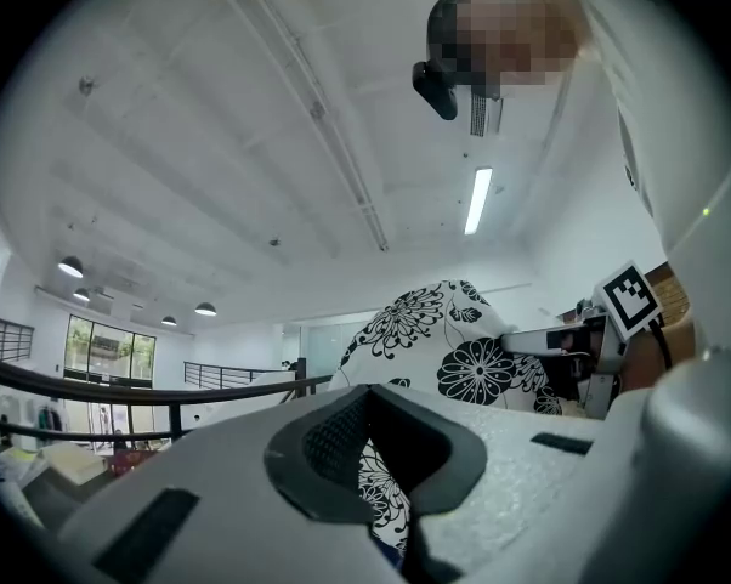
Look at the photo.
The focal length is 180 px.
Q: please estimate depth for the cushion at 462,351
A: Close to 0.22 m.
Q: At what distance from the camera does pixel 224,373 appear?
A: Pixel 224,373 sits about 4.55 m away.
Q: How far is pixel 327,341 from the cushion at 462,351?
A: I'd say 5.98 m.
Q: What is the depth value of pixel 284,214?
A: Somewhere near 3.02 m.
Q: whats closer to the camera pixel 327,341 or pixel 519,242
A: Should be pixel 519,242.
Q: More than 3.3 m between the camera and pixel 244,174?
A: No
Q: Give me the depth of pixel 270,315.
A: Estimated at 4.43 m.
